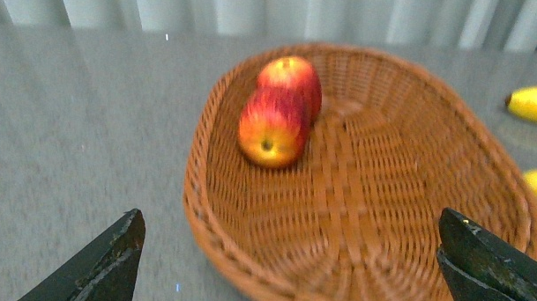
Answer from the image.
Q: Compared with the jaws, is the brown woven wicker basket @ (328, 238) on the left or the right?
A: Right
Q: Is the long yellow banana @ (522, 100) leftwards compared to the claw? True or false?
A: False
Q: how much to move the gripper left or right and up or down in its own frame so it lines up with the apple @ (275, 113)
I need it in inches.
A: Right 0.4 inches / down 2.3 inches
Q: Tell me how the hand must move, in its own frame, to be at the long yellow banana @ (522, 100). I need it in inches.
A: Right 11.8 inches / down 3.6 inches / forward 11.5 inches
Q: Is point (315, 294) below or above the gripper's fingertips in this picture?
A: Below
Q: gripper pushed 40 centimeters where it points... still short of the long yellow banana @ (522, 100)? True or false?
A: False
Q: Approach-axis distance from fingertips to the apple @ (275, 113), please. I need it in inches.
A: Around 7.5 inches
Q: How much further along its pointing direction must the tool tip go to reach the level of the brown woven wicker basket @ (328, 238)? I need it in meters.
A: Around 0.114 meters
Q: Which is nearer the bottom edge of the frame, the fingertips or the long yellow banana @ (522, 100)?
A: The fingertips
